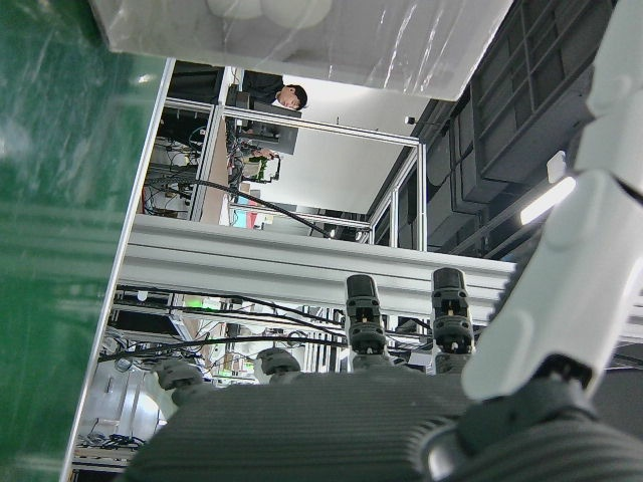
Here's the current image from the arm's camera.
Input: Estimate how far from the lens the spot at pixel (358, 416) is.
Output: I'd estimate 10.9 centimetres.
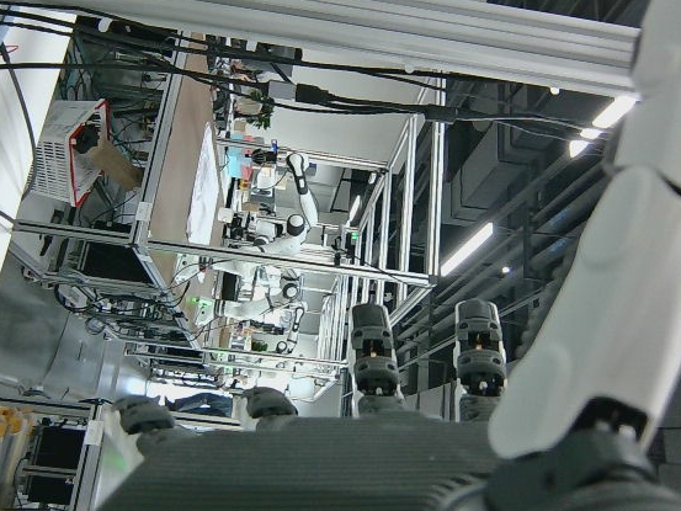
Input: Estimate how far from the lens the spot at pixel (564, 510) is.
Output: I'd estimate 9.0 centimetres.
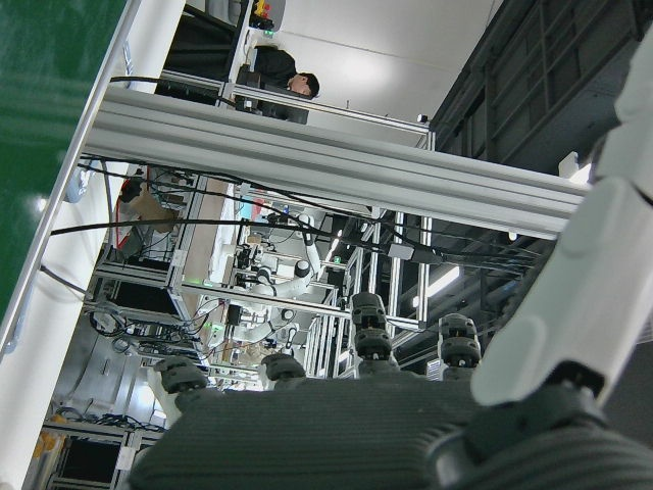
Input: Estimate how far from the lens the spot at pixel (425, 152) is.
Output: I'd estimate 46.6 centimetres.
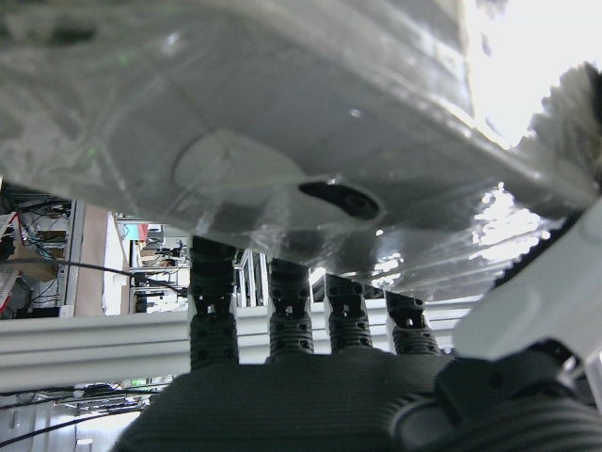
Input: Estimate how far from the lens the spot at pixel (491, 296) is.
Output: I'd estimate 17.0 centimetres.
